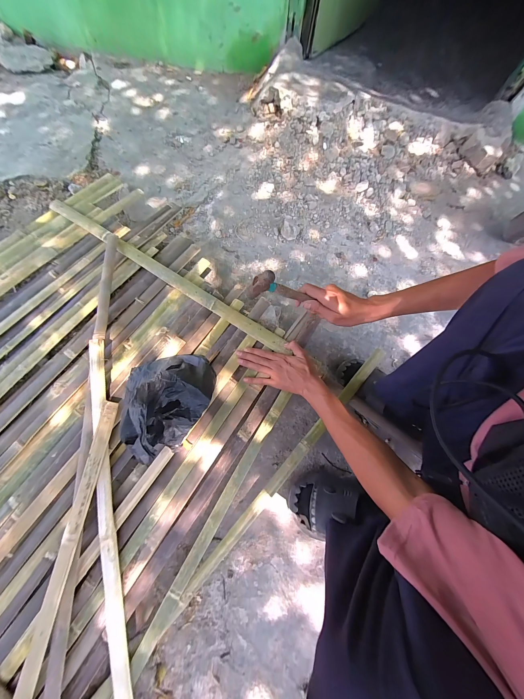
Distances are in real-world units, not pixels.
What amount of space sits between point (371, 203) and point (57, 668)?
1.46 metres

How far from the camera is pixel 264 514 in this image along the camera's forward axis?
543 mm

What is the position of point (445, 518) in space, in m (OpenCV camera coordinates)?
(0.193, 0.178, 0.241)

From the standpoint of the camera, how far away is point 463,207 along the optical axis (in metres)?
0.93

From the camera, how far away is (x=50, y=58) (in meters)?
1.23

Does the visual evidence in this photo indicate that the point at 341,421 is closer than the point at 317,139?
Yes

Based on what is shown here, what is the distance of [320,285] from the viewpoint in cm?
76.7

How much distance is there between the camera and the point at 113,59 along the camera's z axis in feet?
4.02

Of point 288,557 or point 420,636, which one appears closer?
point 420,636

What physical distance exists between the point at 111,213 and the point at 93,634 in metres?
1.02

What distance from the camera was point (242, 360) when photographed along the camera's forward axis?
0.57 m

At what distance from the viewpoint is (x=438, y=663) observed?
16.4cm

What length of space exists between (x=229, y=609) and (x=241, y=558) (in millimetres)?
90

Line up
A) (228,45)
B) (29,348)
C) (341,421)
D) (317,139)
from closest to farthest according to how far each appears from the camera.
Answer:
(341,421) → (29,348) → (317,139) → (228,45)

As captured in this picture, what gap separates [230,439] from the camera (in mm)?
527

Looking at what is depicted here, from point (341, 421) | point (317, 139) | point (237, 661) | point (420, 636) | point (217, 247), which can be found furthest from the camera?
point (317, 139)

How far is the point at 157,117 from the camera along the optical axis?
1.06 meters

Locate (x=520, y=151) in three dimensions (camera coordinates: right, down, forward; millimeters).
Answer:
(1201, -920, 1065)

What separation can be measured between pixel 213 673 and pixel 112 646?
20.8cm

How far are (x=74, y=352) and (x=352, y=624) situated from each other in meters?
0.69

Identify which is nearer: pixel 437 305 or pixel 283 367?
pixel 437 305

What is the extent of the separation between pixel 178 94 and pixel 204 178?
24.02 inches

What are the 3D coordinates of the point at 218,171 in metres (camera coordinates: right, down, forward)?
(-0.175, -0.709, 0.913)
